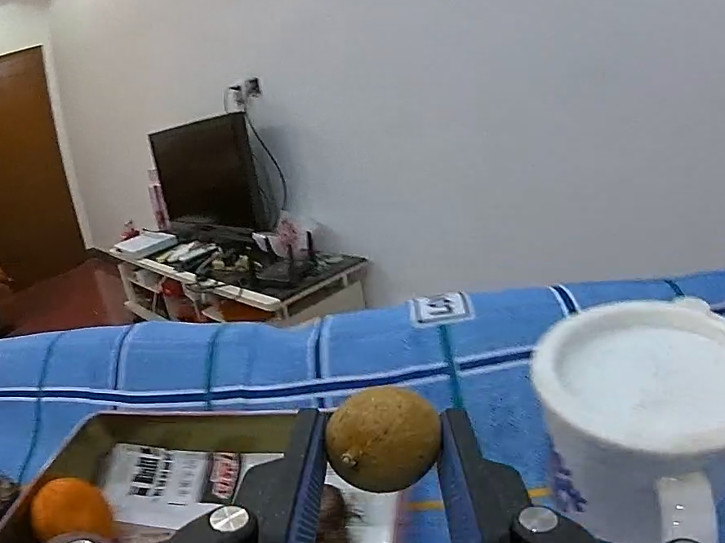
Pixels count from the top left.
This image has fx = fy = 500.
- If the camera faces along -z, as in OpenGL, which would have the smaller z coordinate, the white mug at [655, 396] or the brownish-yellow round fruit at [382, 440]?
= the white mug
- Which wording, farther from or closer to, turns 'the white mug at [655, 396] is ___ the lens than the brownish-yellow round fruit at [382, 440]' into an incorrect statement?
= closer to
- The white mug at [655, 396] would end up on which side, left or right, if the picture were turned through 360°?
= right
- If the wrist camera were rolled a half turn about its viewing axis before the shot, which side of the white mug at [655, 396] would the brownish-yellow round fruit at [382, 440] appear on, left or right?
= right
